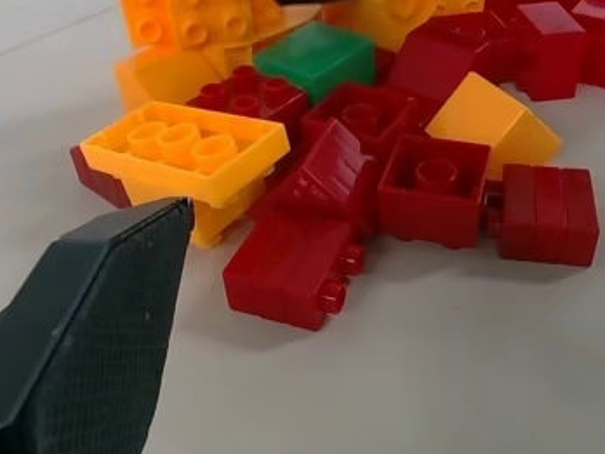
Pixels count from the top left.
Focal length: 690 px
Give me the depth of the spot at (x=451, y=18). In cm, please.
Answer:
25.3 centimetres
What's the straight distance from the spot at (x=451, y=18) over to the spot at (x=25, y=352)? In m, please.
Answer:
0.224 metres
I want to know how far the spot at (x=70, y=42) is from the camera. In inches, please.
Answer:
12.8 inches
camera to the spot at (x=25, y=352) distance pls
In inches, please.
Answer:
2.6 inches
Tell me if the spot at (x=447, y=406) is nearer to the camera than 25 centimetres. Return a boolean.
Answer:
true
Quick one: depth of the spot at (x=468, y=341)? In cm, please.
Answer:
17.4 centimetres
